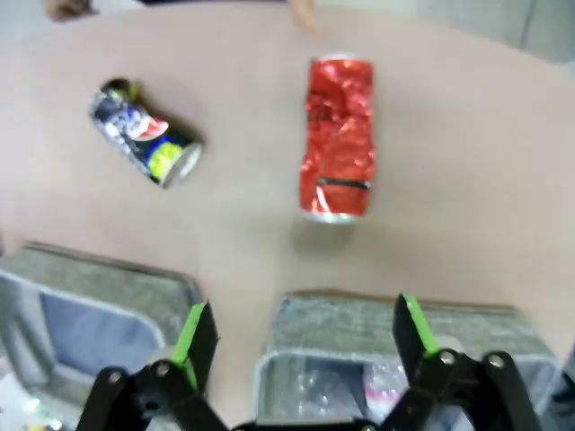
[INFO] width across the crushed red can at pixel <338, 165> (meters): 0.051
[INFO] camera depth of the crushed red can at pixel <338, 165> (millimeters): 240
